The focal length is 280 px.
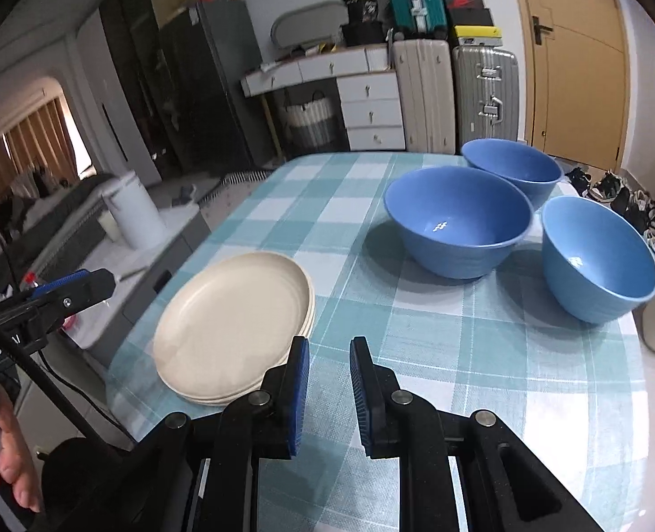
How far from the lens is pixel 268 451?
0.060 meters

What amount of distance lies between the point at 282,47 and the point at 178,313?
211.3cm

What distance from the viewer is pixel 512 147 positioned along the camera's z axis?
0.366 meters

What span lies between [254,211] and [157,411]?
38.7cm

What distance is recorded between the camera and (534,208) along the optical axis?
312 millimetres

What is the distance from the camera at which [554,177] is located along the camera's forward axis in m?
0.290

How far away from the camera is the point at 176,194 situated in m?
2.047

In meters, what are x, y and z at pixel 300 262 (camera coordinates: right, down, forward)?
(-0.036, -0.004, 0.371)

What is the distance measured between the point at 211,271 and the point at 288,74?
1544mm

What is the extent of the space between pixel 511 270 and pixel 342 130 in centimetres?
163.8

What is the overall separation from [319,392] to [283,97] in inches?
83.33

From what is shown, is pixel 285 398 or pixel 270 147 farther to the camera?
pixel 270 147

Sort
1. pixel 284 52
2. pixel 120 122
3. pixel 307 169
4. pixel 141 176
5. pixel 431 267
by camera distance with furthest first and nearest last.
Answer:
pixel 141 176 → pixel 120 122 → pixel 284 52 → pixel 307 169 → pixel 431 267

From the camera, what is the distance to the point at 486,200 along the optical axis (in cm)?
30.4

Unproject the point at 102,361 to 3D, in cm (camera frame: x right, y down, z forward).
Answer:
(-56.8, 23.0, 48.8)

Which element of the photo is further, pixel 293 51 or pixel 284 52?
pixel 284 52

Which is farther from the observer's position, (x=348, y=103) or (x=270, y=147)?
(x=270, y=147)

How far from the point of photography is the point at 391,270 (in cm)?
32.6

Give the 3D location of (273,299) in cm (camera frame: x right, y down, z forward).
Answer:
(-6.0, 3.7, 30.4)

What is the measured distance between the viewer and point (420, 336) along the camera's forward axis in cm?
25.4

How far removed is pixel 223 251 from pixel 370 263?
0.245 meters

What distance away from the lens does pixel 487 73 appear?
949 millimetres

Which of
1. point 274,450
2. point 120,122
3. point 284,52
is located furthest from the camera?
point 120,122
